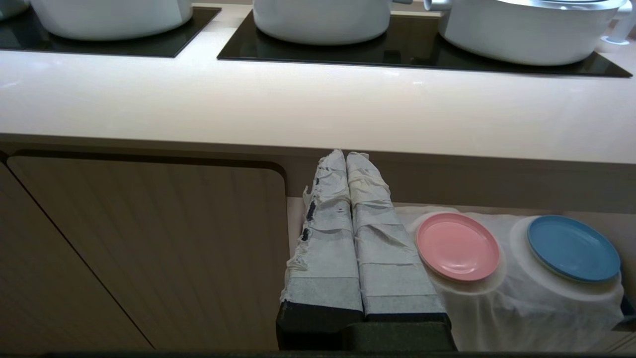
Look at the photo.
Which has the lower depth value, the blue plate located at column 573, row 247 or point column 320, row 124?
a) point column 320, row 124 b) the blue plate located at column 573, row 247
a) point column 320, row 124
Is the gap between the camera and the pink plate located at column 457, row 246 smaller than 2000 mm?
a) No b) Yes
b) Yes
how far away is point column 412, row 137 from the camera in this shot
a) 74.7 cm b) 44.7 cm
b) 44.7 cm
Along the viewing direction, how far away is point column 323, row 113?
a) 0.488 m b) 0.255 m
a) 0.488 m
